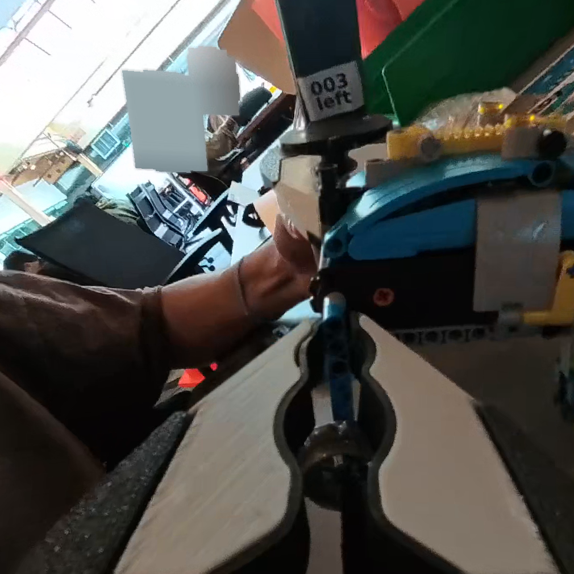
The distance from the camera to the dark hub at (333, 465) is 105mm.
In this image, the depth of the green bin at (485, 16) is roughly 493mm.
Along the camera's viewing axis, the blue beam at (336, 370) is 144mm out.
The vector from the point at (246, 357) to the green bin at (485, 16) has a length of 413mm.
The depth of the point at (52, 381) is 401mm.
Seen from the camera, the point at (340, 70) lies further off than the point at (567, 194) by about 184mm.
